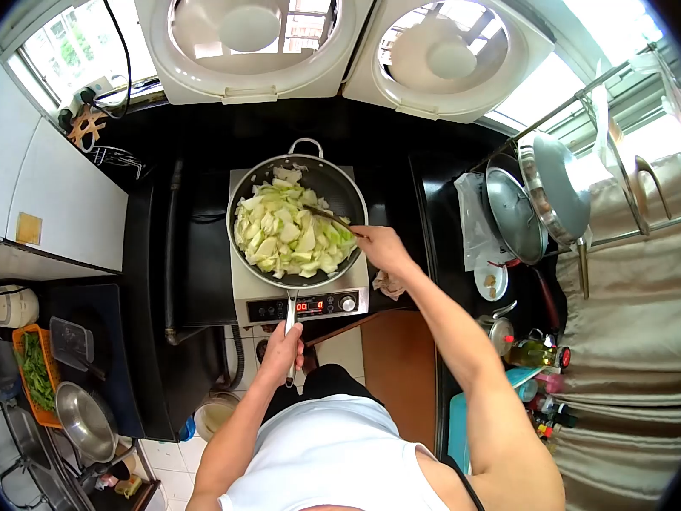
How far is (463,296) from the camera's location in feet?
3.033

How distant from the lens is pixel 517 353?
688 millimetres

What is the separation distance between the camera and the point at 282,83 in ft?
1.311

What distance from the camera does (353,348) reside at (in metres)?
1.409

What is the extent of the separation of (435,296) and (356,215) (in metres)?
0.329

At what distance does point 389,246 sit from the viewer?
0.477 meters

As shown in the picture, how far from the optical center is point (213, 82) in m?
0.361

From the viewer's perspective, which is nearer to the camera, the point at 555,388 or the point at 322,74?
the point at 322,74

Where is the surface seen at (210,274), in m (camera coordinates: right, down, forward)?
(-0.551, 0.078, 1.012)

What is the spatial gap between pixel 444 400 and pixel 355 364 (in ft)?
2.596

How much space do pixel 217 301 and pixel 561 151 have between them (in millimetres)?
1321

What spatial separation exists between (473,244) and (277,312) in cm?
59.8

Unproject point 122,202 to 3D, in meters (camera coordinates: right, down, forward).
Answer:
(-0.571, -0.147, 0.503)

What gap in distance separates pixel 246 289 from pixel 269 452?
40.0 centimetres

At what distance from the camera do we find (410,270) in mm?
444

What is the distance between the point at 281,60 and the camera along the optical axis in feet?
1.270

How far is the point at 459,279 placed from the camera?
910 mm

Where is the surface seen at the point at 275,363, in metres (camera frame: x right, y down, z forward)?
(-0.116, 0.193, 0.432)

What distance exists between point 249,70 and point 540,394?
1.208 m
